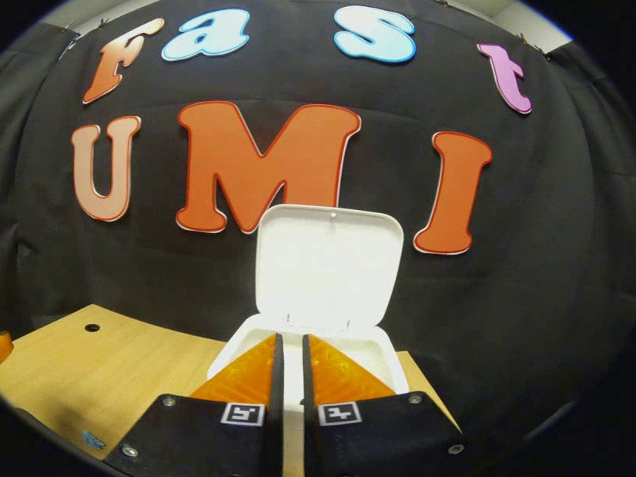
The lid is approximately 16.7 cm in width.
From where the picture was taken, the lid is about 27.9 cm away.
